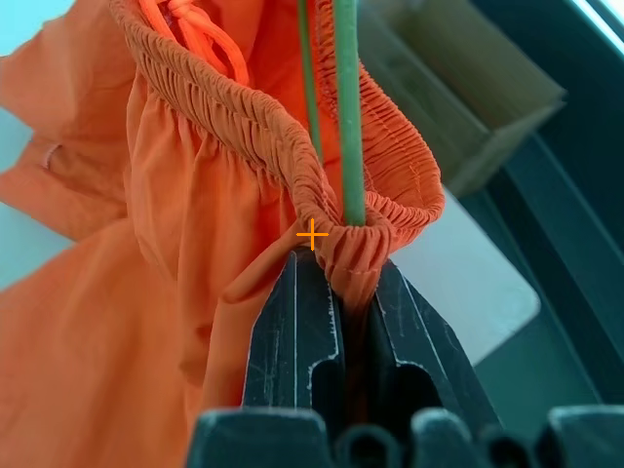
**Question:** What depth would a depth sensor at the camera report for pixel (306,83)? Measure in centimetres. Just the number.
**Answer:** 15.1

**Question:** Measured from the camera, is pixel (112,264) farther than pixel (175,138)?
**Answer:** yes

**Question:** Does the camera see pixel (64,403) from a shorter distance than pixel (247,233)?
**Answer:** no

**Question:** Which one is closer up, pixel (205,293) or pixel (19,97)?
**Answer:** pixel (205,293)

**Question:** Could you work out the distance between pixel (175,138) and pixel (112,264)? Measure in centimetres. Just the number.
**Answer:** 12.2

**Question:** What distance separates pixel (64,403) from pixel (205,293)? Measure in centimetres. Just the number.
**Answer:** 14.9

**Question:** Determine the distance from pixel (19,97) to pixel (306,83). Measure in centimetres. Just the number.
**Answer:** 19.8

